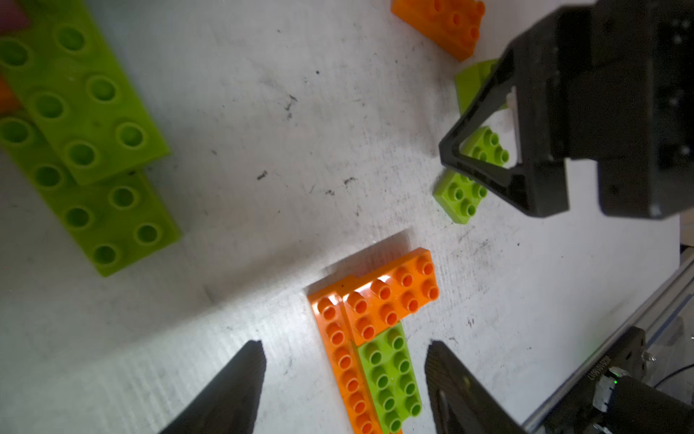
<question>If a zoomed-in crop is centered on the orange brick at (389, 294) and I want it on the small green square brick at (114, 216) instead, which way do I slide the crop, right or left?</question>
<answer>Left.</answer>
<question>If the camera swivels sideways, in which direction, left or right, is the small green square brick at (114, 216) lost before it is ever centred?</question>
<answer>Right.</answer>
